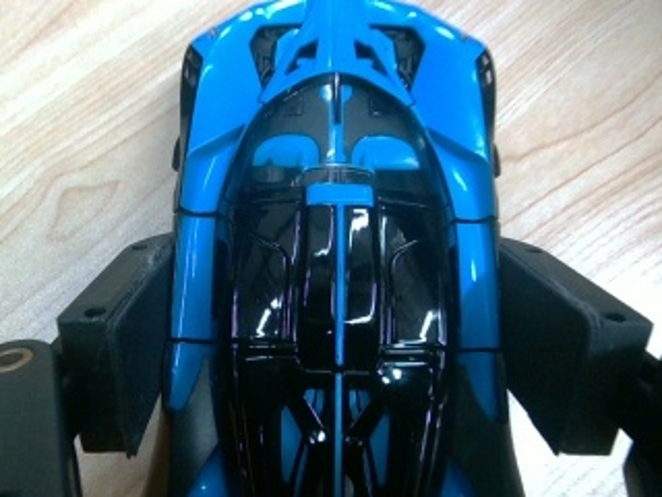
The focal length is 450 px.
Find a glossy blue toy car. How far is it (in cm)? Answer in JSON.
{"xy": [334, 357], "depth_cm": 7.4}
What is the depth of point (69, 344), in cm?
6.4
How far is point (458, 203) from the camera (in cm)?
8.2
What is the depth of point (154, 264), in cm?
8.0
